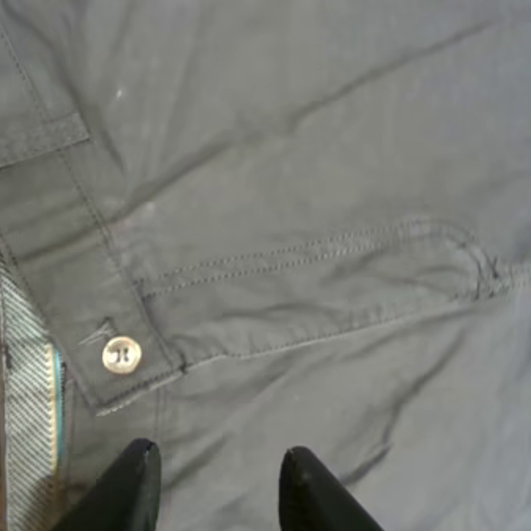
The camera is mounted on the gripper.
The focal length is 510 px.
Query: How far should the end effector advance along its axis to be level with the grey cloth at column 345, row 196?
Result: Around 16.9 cm to go.
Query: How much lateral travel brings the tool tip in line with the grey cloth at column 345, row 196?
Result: I'd say 5.9 cm to the right.
